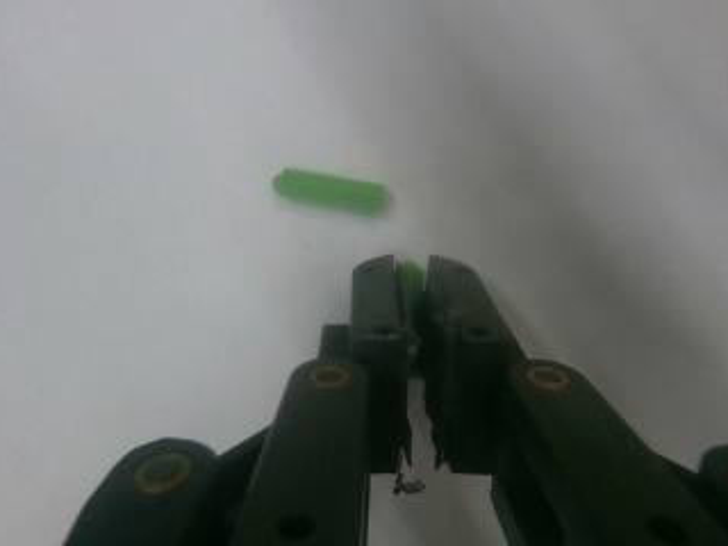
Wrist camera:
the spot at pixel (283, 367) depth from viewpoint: 11 cm.
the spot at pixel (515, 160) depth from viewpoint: 12 cm.
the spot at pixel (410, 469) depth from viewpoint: 11 cm.
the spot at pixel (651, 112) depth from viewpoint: 12 cm.
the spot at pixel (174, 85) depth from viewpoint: 12 cm.
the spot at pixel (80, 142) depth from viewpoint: 12 cm.
